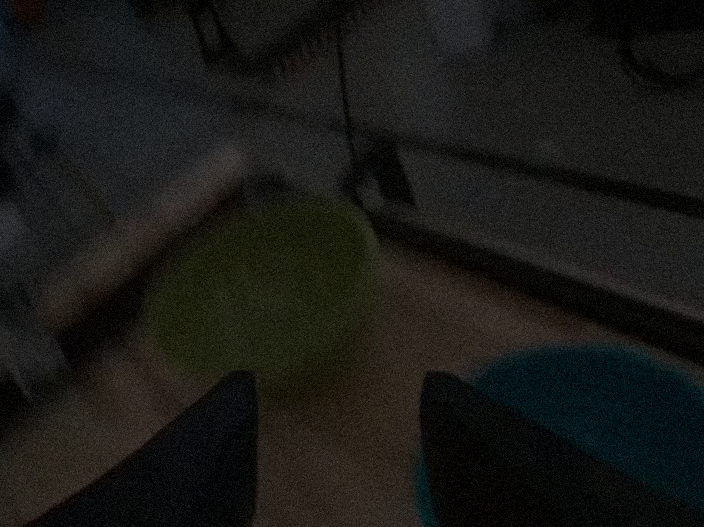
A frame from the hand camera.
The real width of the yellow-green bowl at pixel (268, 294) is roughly 18.1 centimeters.
